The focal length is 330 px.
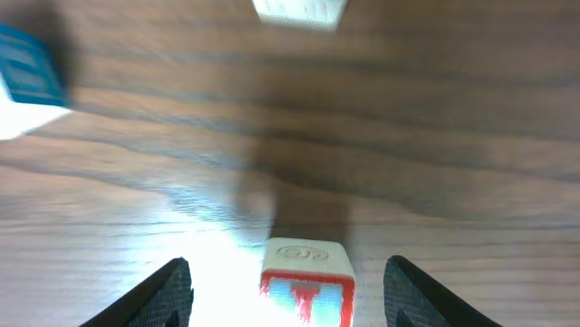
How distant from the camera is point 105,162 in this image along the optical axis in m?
0.13

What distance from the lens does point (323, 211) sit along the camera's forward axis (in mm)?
129

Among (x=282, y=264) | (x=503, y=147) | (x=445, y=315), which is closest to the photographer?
(x=445, y=315)

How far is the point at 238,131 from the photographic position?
0.13m

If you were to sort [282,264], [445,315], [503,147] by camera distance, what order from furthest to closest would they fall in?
[503,147]
[282,264]
[445,315]

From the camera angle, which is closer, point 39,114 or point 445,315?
point 445,315

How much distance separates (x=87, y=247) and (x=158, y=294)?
0.250 feet

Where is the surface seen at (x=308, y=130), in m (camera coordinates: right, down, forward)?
(0.007, -0.013, 0.126)

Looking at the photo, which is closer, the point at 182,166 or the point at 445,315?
the point at 445,315

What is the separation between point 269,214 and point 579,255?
12.2cm

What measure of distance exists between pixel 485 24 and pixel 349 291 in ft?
0.35

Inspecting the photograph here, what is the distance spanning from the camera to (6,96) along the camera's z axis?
97mm

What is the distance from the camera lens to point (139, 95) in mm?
125

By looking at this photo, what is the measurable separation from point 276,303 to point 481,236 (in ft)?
0.28

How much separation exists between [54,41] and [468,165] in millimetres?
166

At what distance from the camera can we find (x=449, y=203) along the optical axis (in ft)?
0.42

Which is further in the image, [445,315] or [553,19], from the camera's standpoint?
[553,19]

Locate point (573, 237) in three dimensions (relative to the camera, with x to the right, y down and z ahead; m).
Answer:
(0.110, 0.029, 0.128)

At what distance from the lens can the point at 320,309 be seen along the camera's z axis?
10.1cm

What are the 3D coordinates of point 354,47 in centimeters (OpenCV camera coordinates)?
(2.4, -4.3, 12.3)

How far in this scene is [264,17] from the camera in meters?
0.12

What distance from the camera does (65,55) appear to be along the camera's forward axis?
0.406 feet
